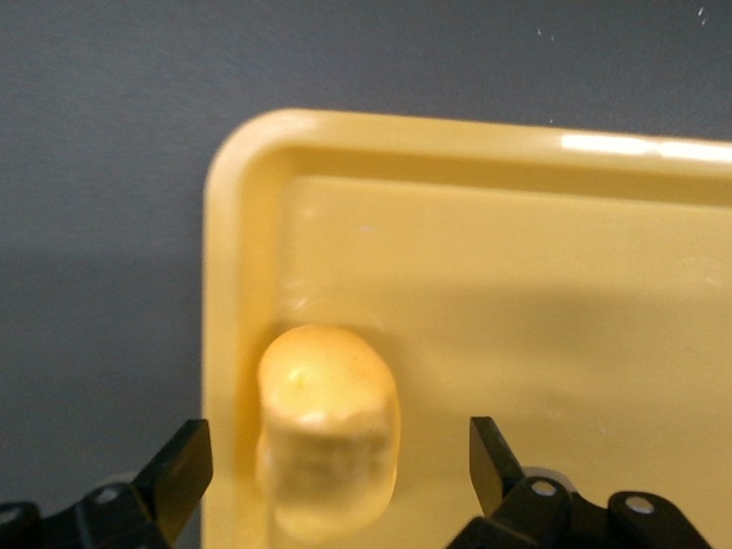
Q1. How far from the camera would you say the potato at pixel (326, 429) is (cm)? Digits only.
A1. 16.9

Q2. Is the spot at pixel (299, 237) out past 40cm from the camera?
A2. no

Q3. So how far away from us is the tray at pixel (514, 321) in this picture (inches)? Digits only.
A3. 8.5

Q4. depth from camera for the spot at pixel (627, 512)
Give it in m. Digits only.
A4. 0.095

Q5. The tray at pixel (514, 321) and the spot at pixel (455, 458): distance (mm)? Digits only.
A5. 76

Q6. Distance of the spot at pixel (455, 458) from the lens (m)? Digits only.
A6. 0.226

